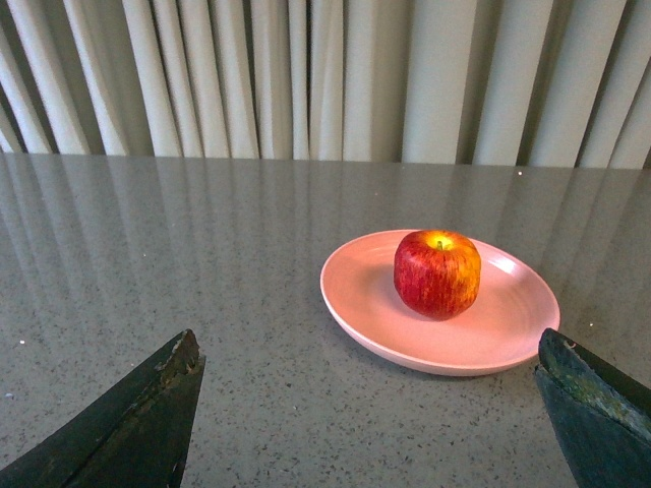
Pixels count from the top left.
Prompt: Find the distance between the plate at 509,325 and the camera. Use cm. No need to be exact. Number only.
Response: 33

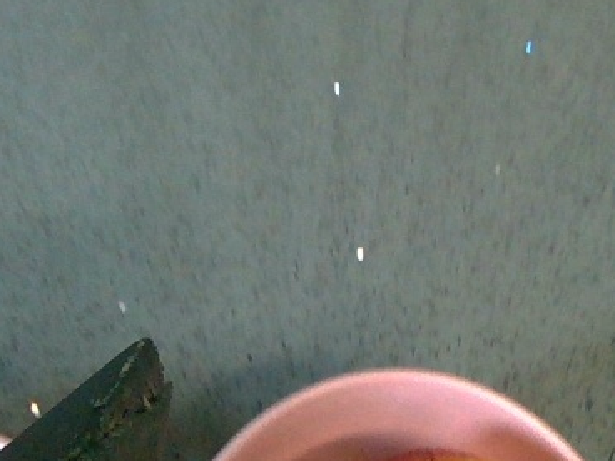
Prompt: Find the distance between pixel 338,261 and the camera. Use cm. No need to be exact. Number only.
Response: 30

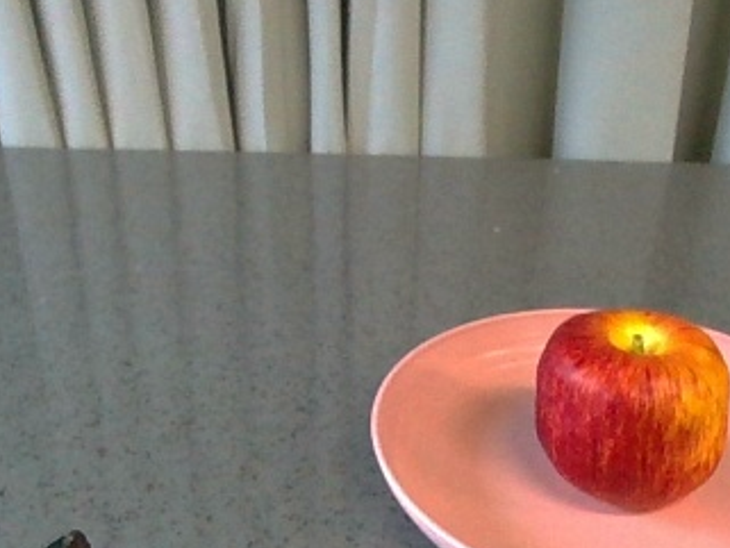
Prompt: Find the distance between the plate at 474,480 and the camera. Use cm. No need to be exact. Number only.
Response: 34

